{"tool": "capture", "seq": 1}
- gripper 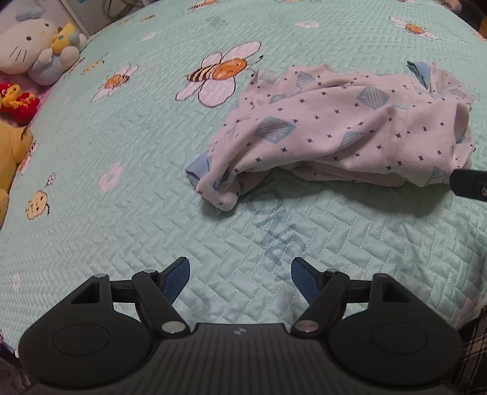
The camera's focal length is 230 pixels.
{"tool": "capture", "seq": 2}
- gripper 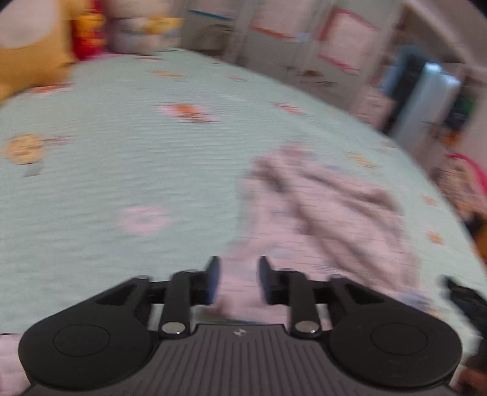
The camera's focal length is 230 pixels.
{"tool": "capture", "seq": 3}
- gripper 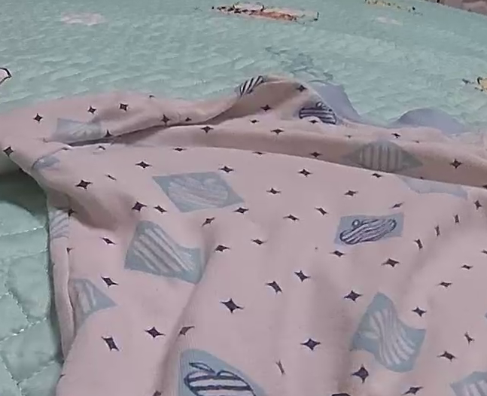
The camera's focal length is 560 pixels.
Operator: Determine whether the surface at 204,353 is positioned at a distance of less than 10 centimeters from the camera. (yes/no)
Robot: No.
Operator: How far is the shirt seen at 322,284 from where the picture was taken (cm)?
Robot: 18.8 centimeters.
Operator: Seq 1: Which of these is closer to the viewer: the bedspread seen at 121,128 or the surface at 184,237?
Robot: The surface at 184,237.
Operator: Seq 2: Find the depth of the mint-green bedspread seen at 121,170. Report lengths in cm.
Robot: 27.3 centimeters.
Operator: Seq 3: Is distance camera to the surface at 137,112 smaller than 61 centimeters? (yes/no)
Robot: Yes.
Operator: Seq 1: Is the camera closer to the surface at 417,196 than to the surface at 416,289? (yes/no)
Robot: No.
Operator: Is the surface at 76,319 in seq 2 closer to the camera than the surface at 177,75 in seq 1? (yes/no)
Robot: Yes.
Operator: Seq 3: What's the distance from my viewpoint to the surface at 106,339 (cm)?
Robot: 15.4 centimeters.
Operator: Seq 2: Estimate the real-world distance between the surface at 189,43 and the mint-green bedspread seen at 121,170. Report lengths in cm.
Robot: 227.1 centimeters.
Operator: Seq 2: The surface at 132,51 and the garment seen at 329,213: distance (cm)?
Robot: 113.1 centimeters.
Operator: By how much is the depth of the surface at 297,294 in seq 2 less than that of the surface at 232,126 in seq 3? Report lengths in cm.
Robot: 19.9 centimeters.
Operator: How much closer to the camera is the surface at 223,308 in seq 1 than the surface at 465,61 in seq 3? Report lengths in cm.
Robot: 47.8 centimeters.
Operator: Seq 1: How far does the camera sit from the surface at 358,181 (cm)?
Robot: 20.5 centimeters.
